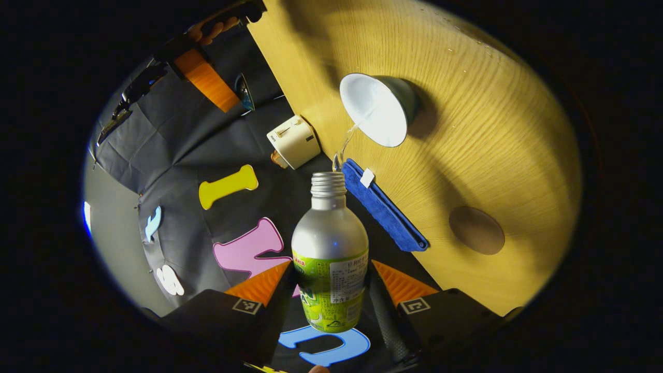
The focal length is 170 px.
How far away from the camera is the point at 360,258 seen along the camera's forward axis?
110mm

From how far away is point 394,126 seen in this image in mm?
124

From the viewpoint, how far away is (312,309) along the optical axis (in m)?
0.110

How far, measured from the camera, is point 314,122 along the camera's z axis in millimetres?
517

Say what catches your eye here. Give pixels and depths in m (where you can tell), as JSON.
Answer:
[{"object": "white-lined teacup", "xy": [374, 109], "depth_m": 0.133}, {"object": "silver water bottle", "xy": [330, 243]}, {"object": "wooden table", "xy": [487, 134]}, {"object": "round brown coaster", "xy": [477, 230]}]

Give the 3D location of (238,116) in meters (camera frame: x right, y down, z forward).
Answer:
(-0.595, -0.510, 0.804)

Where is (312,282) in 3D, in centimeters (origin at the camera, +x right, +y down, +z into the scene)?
(-1.7, 7.8, 10.6)

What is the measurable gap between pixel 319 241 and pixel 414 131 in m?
0.170

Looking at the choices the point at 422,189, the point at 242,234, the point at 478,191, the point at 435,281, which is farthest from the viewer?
the point at 242,234

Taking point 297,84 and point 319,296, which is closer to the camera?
point 319,296

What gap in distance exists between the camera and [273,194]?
0.647m

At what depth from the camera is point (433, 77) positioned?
8.9 centimetres

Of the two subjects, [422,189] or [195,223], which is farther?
[195,223]

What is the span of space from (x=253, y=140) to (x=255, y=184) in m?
0.300

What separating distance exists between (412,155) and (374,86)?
0.134 m

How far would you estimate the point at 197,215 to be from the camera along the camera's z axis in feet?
1.988

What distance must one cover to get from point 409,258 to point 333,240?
1.662 feet

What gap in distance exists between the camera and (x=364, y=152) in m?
0.354
